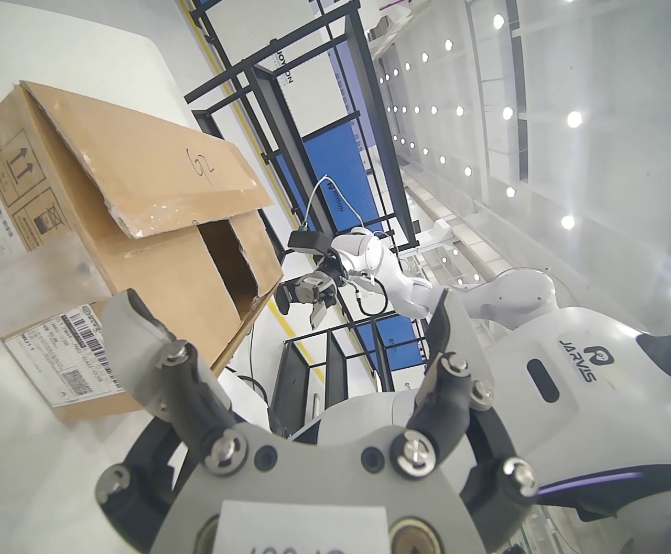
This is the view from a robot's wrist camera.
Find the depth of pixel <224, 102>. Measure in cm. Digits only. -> 106.9
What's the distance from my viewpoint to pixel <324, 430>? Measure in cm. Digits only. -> 53.4
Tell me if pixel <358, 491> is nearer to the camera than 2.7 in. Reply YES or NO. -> YES
